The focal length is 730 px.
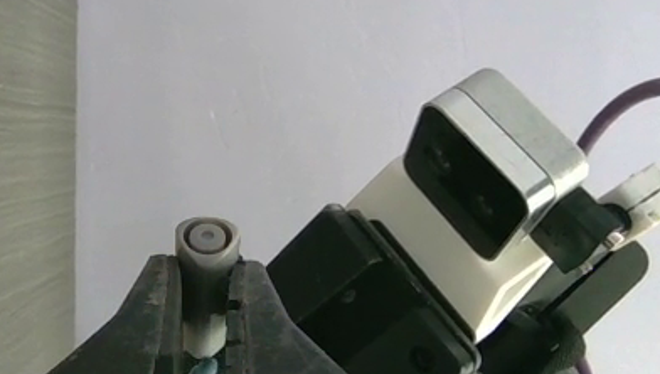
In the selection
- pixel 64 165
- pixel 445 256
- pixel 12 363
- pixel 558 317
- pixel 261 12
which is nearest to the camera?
pixel 445 256

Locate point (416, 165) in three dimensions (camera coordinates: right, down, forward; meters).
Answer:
(0.025, -0.006, 0.227)

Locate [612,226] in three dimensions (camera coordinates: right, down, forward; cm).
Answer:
(7.3, 1.0, 20.6)

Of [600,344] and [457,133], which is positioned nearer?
[457,133]

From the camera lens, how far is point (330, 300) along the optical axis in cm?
21.8

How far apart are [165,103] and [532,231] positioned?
1.742ft

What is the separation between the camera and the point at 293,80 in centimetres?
70.1

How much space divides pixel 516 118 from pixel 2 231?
0.402m

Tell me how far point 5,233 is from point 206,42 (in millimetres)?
284

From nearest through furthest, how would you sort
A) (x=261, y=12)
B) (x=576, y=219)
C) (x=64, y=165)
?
1. (x=576, y=219)
2. (x=64, y=165)
3. (x=261, y=12)

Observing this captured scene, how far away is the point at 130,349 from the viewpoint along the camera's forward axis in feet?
0.297

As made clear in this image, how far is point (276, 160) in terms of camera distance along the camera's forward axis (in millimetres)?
702

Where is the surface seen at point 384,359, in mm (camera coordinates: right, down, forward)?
(14, 48, 207)

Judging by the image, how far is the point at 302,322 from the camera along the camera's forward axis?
217 millimetres

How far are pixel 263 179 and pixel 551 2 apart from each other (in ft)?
1.027

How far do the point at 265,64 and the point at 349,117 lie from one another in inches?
3.72

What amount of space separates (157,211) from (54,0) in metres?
0.219

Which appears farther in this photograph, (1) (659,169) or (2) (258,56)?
(2) (258,56)

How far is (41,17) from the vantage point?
0.560 m

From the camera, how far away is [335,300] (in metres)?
0.221

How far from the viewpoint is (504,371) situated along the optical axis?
12.22 inches

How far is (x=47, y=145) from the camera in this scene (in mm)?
586
